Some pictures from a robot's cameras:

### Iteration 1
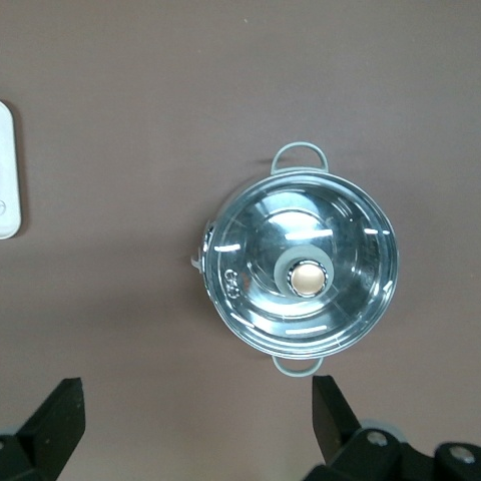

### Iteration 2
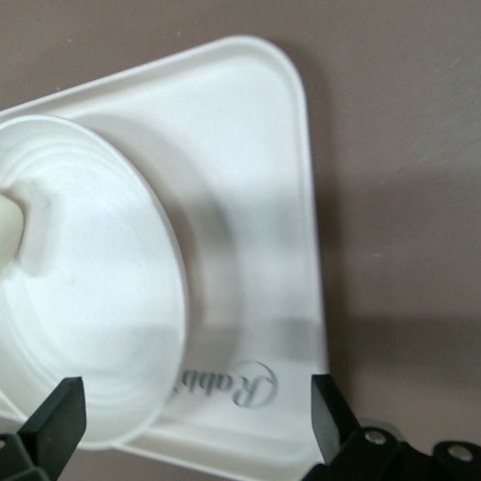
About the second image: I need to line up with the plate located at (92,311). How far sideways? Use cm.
left: 7.4
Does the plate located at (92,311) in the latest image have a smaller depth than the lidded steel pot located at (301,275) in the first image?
yes
